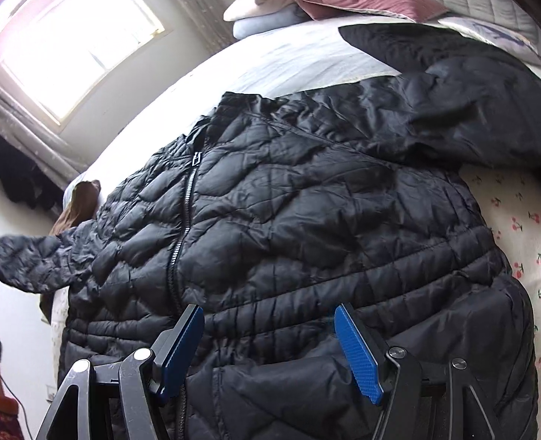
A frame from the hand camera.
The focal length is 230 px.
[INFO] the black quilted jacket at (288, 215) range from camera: 7.5 inches.
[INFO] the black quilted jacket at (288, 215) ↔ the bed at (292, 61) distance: 22.7 inches.
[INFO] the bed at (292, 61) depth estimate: 21.4 inches.
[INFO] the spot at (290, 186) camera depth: 8.2 inches.
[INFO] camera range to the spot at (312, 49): 22.3 inches.
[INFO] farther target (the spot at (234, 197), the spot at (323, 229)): The spot at (234, 197).
